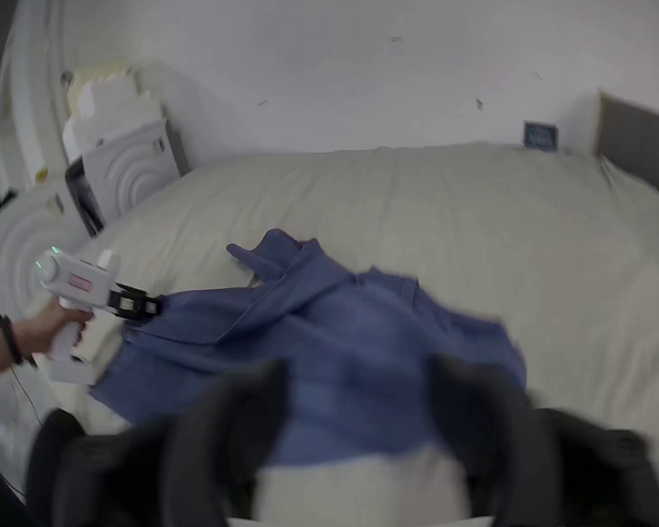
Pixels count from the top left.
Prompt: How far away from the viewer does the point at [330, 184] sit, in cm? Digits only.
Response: 72.9

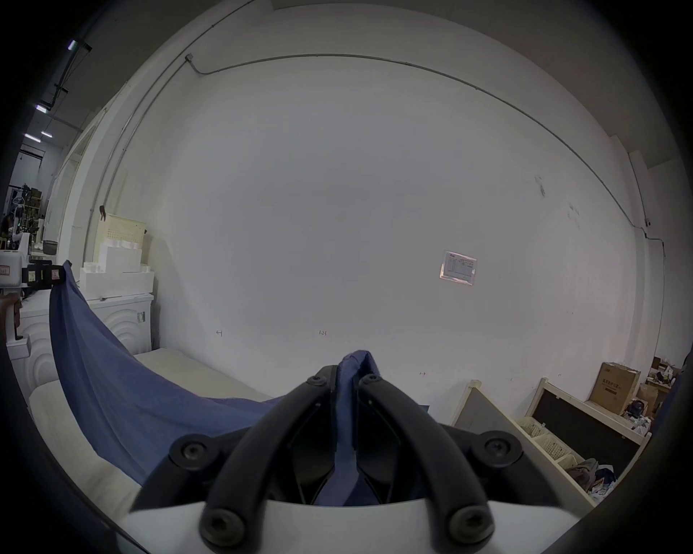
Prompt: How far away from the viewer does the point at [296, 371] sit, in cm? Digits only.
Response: 108.5

